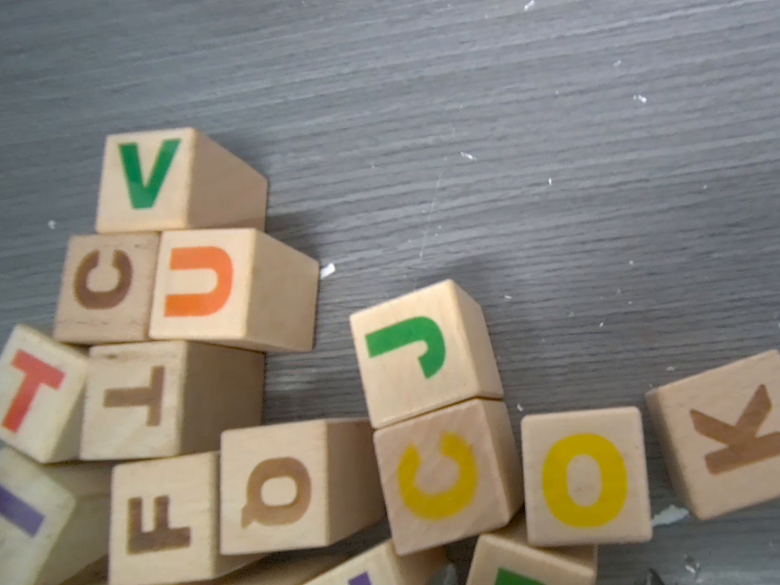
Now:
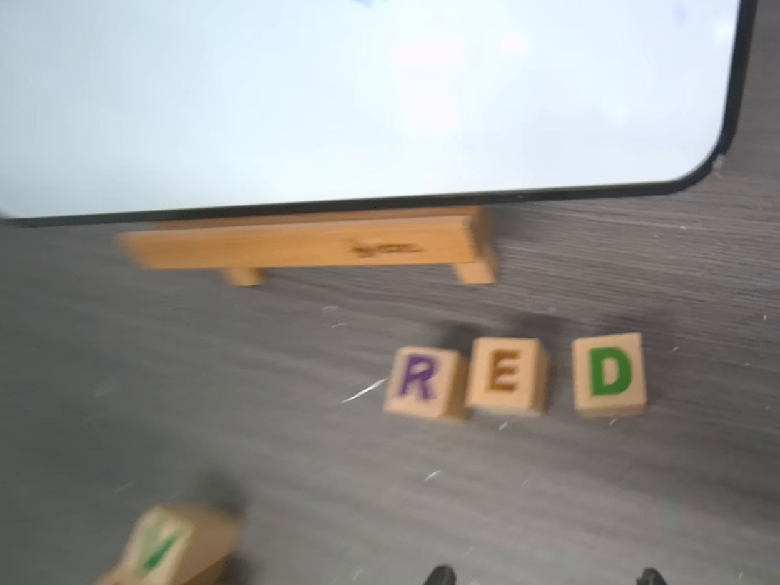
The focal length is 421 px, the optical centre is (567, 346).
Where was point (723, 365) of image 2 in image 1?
out of view
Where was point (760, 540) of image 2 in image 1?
out of view
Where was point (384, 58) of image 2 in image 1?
out of view
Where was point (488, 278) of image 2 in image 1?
out of view
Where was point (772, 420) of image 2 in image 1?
out of view
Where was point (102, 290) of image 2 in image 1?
out of view
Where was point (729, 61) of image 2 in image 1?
out of view
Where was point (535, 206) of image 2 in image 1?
out of view
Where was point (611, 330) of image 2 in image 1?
out of view
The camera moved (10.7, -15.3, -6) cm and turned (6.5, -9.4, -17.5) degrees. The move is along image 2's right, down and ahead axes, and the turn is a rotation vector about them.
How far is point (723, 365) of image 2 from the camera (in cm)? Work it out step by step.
Same point in image 1: out of view, so can't triangulate
Depth by eye ≈ 20.3 cm
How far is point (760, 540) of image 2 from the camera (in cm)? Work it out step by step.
Same point in image 1: out of view, so can't triangulate
Depth by eye ≈ 18.0 cm
